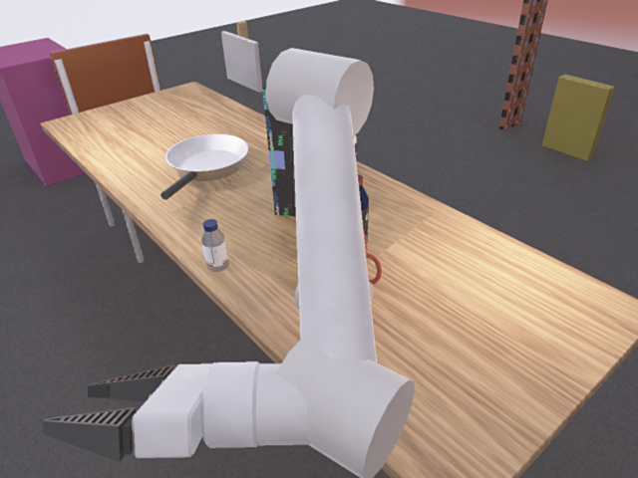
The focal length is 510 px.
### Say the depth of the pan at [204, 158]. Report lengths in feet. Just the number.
5.1

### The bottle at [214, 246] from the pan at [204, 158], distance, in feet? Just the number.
1.8

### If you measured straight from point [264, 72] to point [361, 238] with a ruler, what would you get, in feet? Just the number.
13.8

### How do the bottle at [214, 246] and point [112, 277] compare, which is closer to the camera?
bottle at [214, 246]

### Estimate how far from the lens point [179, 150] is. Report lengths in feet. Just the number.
5.1

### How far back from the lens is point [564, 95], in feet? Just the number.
9.5

